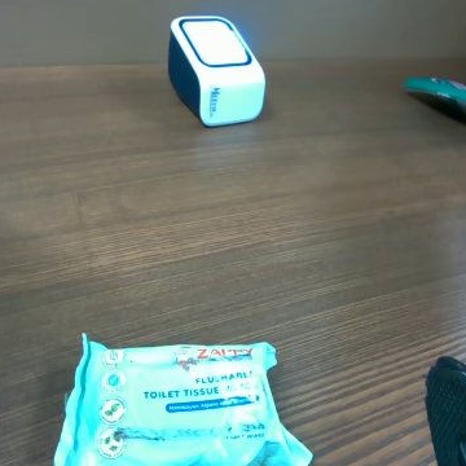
Operator: On the wrist camera, does the arm need to shift up or down to be pointed dead at the teal wipes pack?
Robot: Down
Operator: The teal wipes pack — depth (inches)?
Robot: Around 8.6 inches
Operator: Should the hand be moved left or right to match up with the teal wipes pack?
Robot: Left
